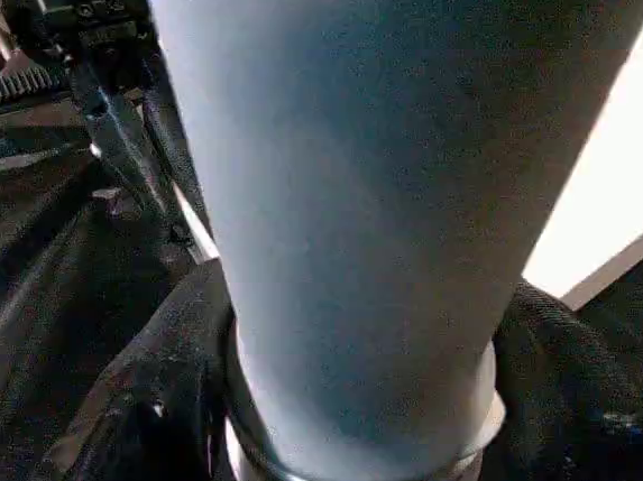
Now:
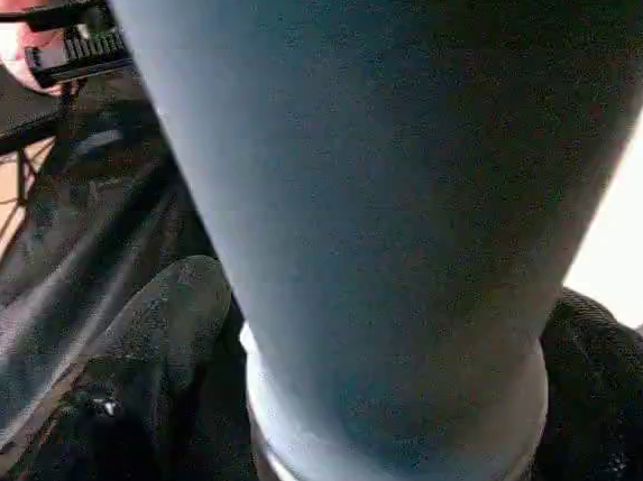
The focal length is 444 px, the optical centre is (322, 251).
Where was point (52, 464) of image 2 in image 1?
on the gripper
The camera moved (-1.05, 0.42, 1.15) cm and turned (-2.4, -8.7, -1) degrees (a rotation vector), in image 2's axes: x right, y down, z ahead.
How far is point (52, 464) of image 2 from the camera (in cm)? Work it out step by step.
Match in image 1: it moves with the camera, so can't triangulate
Depth by eye: about 5.5 cm
